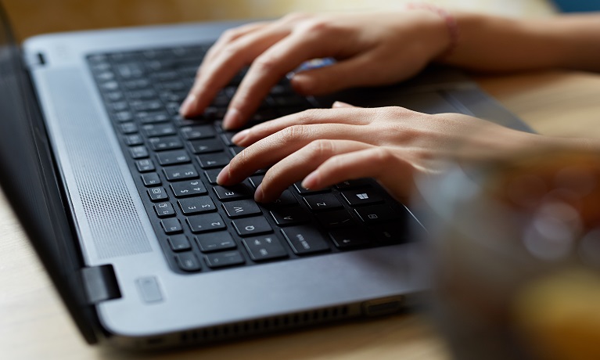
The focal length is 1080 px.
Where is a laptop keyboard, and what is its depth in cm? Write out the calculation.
Position in the image: (199, 160)
Edges: (87, 59), (401, 242)
Size in the image = √((401 − 87)² + (242 − 59)²) = 363 px
True size ≈ 16.1 cm
Depth = focal length × true size ÷ size in the image = 1080 × 16.1 ÷ 363 = 47.9 cm
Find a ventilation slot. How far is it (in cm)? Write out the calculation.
Position in the image: (266, 325)
Edges: (180, 340), (355, 315)
Size in the image = √((355 − 180)² + (340 − 315)²) = 177 px
True size ≈ 6.6 cm
Depth = focal length × true size ÷ size in the image = 1080 × 6.6 ÷ 177 = 40.3 cm
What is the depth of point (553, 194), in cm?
34.1
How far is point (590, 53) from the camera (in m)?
0.65
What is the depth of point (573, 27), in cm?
64.4
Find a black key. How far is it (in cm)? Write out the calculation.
Position in the image: (305, 239)
Edges: (282, 232), (328, 247)
Size in the image = √((328 − 282)² + (247 − 232)²) = 48 px
True size ≈ 2.0 cm
Depth = focal length × true size ÷ size in the image = 1080 × 2.0 ÷ 48 = 45.0 cm
